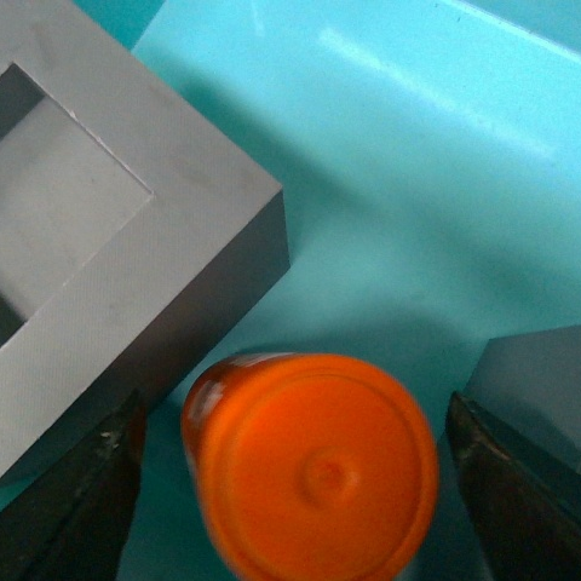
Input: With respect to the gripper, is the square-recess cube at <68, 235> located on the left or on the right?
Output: left
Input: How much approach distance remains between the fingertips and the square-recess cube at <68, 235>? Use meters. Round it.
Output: roughly 0.03 meters
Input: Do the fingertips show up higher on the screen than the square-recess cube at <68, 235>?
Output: no
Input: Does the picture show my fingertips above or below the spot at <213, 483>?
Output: above
